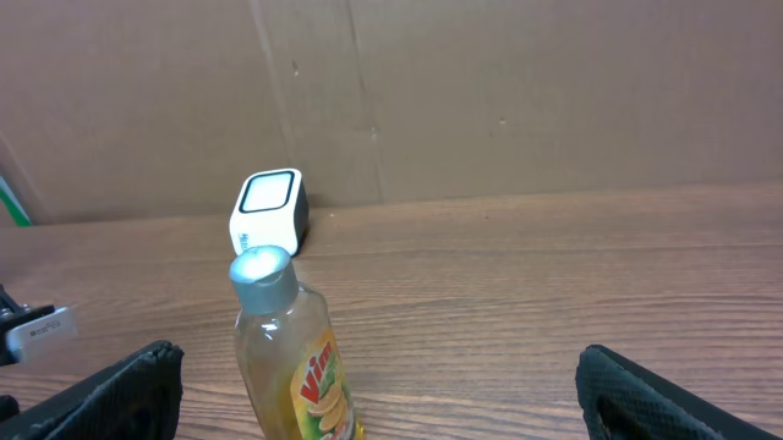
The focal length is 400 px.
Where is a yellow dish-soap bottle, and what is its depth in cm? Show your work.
Pixel: (286, 344)
Edges: (238, 364), (333, 335)
Size in pixels = sqrt((333 - 238)^2 + (364 - 335)^2) = 99 px
Real size ≈ 5.3 cm
Depth = focal length * real size / size in pixels = 400 * 5.3 / 99 = 21.4 cm
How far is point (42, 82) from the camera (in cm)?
69.7
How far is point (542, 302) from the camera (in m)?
0.381
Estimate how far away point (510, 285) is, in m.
0.412
